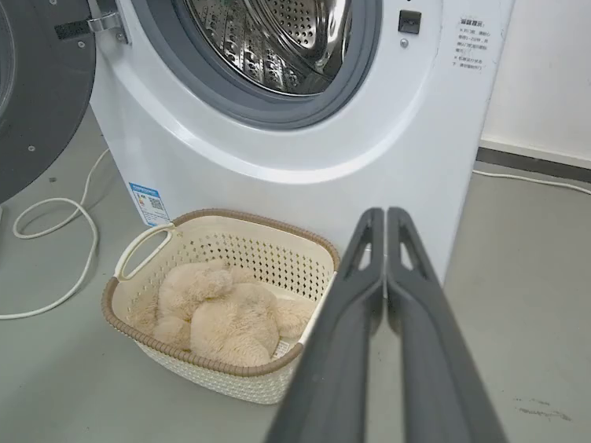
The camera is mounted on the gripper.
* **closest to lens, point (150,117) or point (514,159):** point (150,117)
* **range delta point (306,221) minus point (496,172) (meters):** -0.33
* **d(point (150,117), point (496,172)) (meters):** 0.81
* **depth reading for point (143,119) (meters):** 0.64
